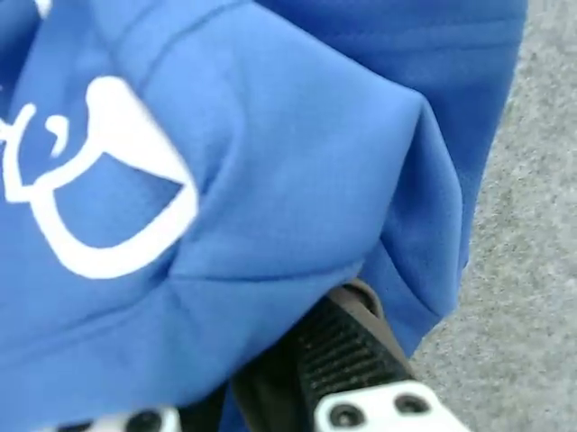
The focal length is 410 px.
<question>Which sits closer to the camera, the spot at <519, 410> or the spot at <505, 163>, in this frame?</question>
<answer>the spot at <505, 163></answer>
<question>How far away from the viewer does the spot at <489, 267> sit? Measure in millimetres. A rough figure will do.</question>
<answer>145 millimetres</answer>
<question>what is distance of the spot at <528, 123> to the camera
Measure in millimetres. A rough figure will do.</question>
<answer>134 millimetres</answer>
